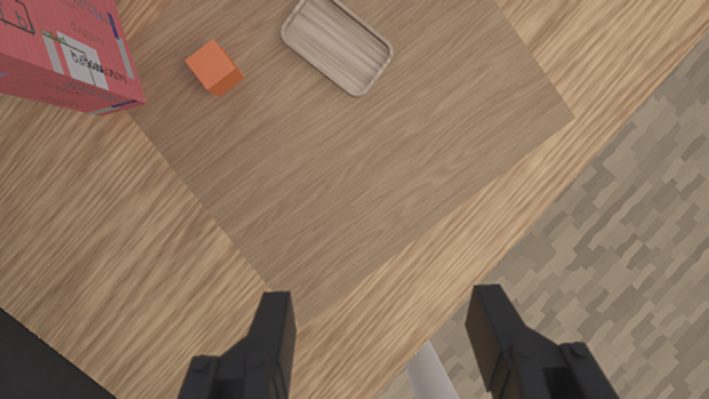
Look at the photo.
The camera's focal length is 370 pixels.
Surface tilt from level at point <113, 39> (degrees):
90°
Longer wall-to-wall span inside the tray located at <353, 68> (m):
0.10 meters
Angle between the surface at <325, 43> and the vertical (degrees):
90°
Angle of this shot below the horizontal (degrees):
85°
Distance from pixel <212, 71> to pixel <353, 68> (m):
0.14 meters
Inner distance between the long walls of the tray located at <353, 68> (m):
0.06 meters
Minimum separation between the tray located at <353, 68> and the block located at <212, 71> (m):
0.05 meters
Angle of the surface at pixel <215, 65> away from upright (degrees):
90°
